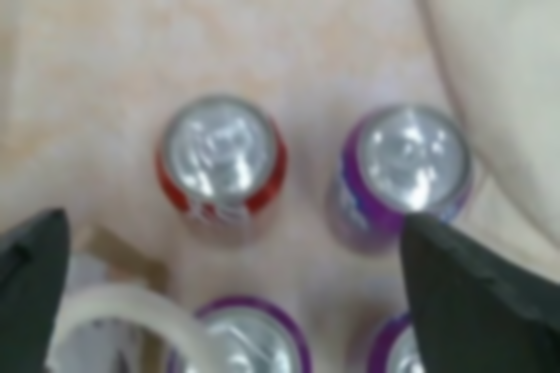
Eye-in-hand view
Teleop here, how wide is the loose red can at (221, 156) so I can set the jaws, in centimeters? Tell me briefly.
Best guess: 6.2 cm.

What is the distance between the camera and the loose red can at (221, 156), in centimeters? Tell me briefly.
30.7 cm, roughly.

